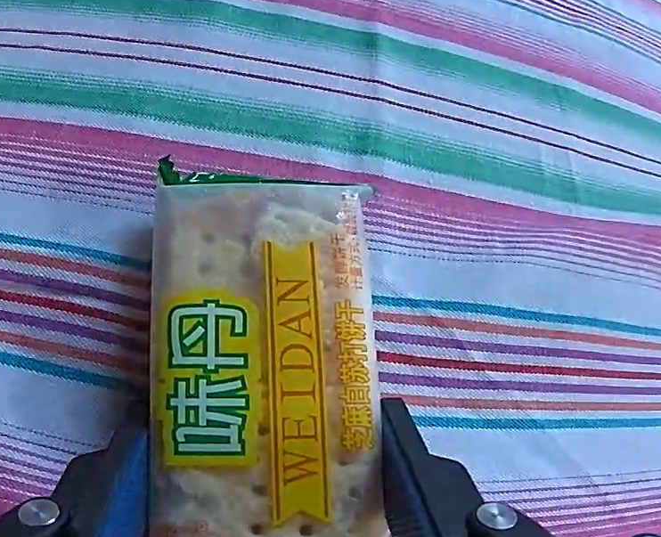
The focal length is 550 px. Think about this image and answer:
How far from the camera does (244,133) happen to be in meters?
0.154

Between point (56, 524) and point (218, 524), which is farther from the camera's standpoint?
point (218, 524)

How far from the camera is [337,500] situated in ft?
0.330

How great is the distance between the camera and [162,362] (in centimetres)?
10.6

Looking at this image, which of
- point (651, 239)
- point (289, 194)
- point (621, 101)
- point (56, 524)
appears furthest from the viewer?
point (621, 101)

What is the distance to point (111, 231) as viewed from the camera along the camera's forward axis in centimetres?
13.1

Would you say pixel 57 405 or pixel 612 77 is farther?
pixel 612 77

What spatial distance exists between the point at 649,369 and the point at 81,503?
0.168 m

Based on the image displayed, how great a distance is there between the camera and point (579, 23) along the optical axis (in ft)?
0.751

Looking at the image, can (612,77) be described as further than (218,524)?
Yes

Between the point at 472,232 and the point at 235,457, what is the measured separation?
0.097 meters

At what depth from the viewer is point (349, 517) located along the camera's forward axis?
0.100 m

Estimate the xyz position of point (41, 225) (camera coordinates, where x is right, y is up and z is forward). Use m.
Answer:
(-0.074, 0.011, 0.126)

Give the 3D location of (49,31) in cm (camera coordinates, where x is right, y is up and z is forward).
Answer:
(-9.2, 8.0, 15.2)

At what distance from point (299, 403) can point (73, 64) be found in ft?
0.410

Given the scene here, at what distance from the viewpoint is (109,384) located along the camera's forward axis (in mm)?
116

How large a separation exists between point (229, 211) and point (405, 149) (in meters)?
0.070

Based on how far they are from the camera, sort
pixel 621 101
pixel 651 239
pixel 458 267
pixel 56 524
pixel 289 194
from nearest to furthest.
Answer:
pixel 56 524 → pixel 289 194 → pixel 458 267 → pixel 651 239 → pixel 621 101

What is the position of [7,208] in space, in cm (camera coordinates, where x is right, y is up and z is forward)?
(-8.5, 1.6, 12.6)

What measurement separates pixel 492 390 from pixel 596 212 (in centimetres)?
8.2

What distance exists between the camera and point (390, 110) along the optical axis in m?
0.172

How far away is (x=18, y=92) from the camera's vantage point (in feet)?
0.460
